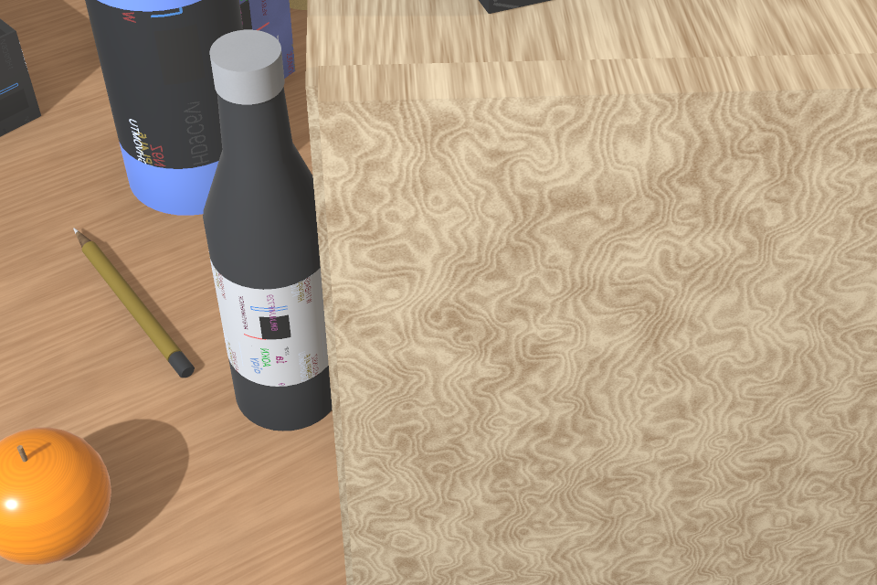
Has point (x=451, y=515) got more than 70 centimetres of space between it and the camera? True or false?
False.
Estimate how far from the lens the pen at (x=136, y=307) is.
68.3 centimetres.
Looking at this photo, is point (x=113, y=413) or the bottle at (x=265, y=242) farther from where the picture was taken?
Point (x=113, y=413).
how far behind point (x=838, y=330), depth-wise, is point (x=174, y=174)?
32.7 centimetres.
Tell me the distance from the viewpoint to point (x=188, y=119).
69.5 centimetres.
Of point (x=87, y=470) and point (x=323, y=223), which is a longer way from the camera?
Point (x=87, y=470).
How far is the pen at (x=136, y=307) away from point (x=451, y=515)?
29.3 centimetres.
